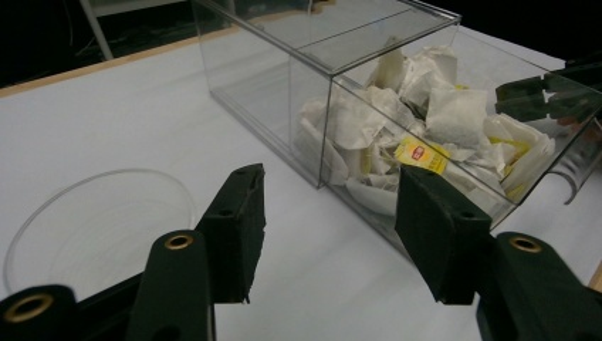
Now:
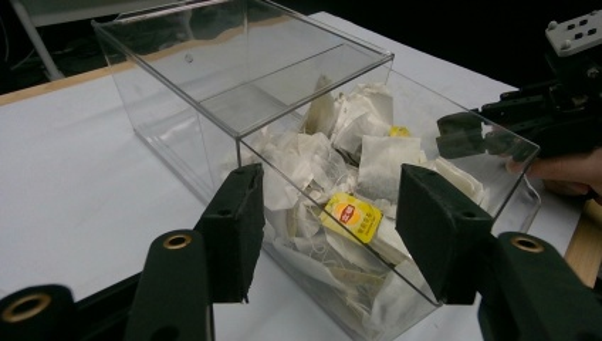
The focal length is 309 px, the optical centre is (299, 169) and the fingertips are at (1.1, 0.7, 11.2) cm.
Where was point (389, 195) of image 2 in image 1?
[457, 139]
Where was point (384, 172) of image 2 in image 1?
[451, 121]
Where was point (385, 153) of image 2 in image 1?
[452, 104]
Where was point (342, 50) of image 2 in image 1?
[410, 14]
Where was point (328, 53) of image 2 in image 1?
[396, 16]
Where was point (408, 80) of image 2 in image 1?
[474, 40]
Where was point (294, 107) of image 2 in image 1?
[372, 56]
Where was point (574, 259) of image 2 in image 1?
out of view
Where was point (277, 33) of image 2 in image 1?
[342, 4]
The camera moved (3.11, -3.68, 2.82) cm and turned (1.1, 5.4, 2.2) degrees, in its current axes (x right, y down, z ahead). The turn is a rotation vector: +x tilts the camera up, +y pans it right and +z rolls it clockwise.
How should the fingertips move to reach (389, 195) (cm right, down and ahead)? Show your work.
Same point in image 1: (457, 139)
Lens distortion: small
Without the rotation = (457, 139) rotated by (-1.1, -5.4, -2.2) degrees = (421, 141)
Shift in y = 141 - 195 = -54 px
Pixels from centre = 141 - 169 = -28 px
Depth = (focal length × move down - pixels from centre × move ahead) / shift = (309 × (-3.68) - (-28) × 2.82) / (-54) = (-1137.12 - (-78.96)) / (-54) = -1058.16 / (-54) = 19.6 cm
Right of the camera = (x - centre x) × depth / focal length = (389 - 299) × 19.6 / 309 = 5.7 cm
Down from the camera = (y - centre y) × depth / focal length = (195 - 169) × 19.6 / 309 = 1.6 cm
From the fingertips = (right, down, depth) - fingertips = (5.7, 1.6, 19.6) - (1.1, 0.7, 11.2) = (4.6, 0.9, 8.4) cm
Would the fingertips close on that exact spot? no
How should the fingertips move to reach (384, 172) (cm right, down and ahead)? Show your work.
Same point in image 1: (451, 121)
Lens distortion: small
Without the rotation = (451, 121) rotated by (-1.1, -5.4, -2.2) degrees = (414, 124)
Shift in y = 124 - 172 = -48 px
Pixels from centre = 124 - 169 = -45 px
Depth = (focal length × move down - pixels from centre × move ahead) / shift = (309 × (-3.68) - (-45) × 2.82) / (-48) = (-1137.12 - (-126.9)) / (-48) = -1010.22 / (-48) = 21.0 cm
Right of the camera = (x - centre x) × depth / focal length = (384 - 299) × 21.0 / 309 = 5.8 cm
Down from the camera = (y - centre y) × depth / focal length = (172 - 169) × 21.0 / 309 = 0.2 cm
From the fingertips = (right, down, depth) - fingertips = (5.8, 0.2, 21.0) - (1.1, 0.7, 11.2) = (4.7, -0.5, 9.8) cm
Would the fingertips close on that exact spot? no
